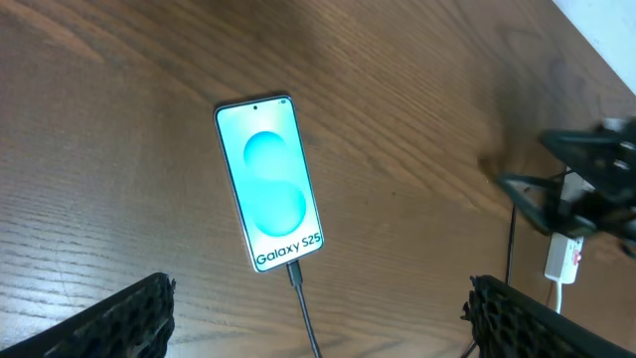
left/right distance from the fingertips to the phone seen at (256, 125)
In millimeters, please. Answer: 54mm to the left.
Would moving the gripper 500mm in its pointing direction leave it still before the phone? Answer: No.
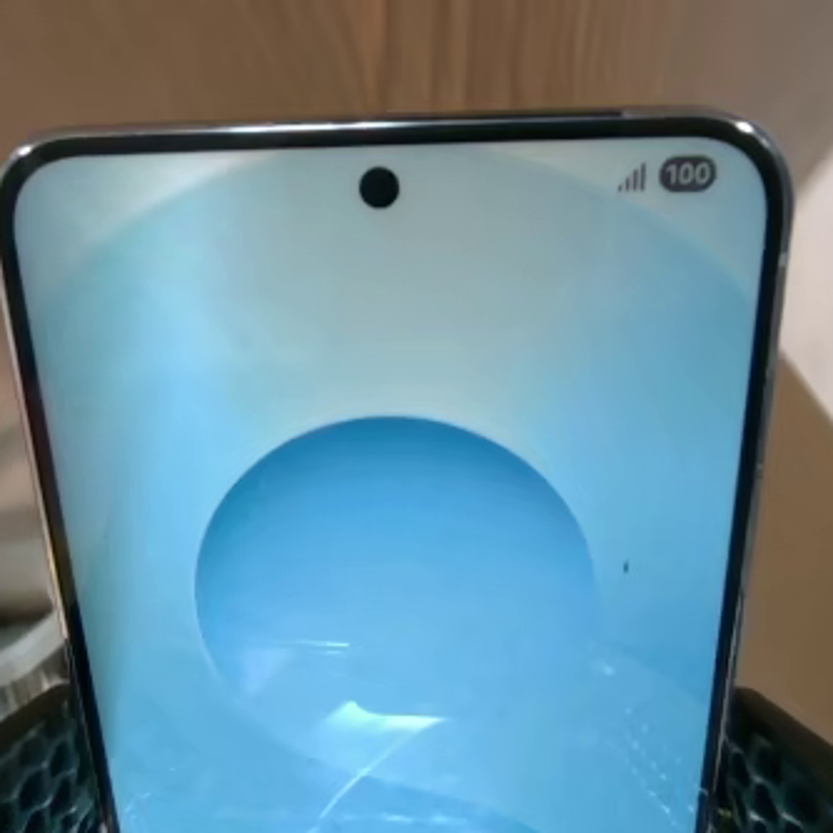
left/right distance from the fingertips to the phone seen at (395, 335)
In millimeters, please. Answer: 1mm to the right.
